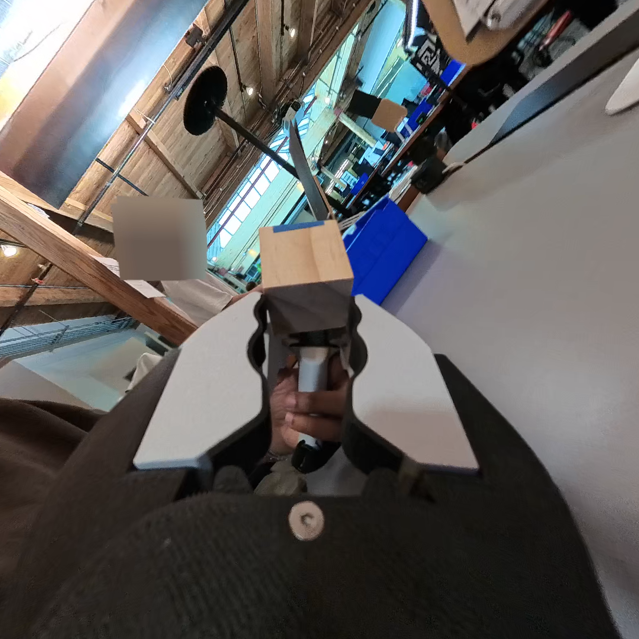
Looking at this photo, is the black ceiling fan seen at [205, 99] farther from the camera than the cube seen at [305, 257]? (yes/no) yes
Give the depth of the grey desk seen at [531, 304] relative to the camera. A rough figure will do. about 0.22 meters
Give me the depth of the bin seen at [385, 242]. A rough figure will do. about 0.49 meters
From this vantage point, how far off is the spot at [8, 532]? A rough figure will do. about 0.20 meters
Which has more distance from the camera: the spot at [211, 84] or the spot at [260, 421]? the spot at [211, 84]
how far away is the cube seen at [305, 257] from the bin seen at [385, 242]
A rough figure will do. about 0.39 meters
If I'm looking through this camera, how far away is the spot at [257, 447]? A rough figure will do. about 0.07 meters
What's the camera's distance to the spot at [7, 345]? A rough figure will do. about 3.44 meters
